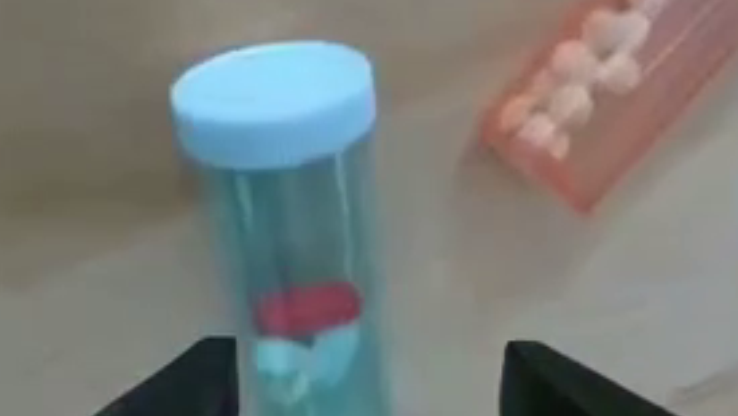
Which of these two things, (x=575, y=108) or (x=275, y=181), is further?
(x=575, y=108)

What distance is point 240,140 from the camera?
0.403 ft

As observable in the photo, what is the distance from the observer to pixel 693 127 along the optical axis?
0.17m

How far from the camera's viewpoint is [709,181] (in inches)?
7.08

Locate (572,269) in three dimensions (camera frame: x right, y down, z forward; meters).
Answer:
(0.041, 0.013, 0.179)

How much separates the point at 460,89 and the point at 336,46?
0.03 meters

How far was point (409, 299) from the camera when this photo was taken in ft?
0.56

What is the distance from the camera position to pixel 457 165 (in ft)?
0.52

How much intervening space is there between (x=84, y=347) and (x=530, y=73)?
0.303 ft

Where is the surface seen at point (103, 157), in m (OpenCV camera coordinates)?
(-0.043, -0.008, 0.137)

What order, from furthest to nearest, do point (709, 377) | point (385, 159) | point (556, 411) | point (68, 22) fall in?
point (709, 377), point (385, 159), point (68, 22), point (556, 411)

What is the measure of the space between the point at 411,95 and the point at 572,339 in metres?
0.07

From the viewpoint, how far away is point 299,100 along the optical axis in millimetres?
124

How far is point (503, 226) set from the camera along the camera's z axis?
0.552ft

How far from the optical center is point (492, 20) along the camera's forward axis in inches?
5.85

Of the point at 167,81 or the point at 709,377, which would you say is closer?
the point at 167,81

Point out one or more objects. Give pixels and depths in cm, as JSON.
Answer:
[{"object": "green bottle", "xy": [299, 250], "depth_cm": 14.0}]

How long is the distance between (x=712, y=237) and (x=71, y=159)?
130 mm
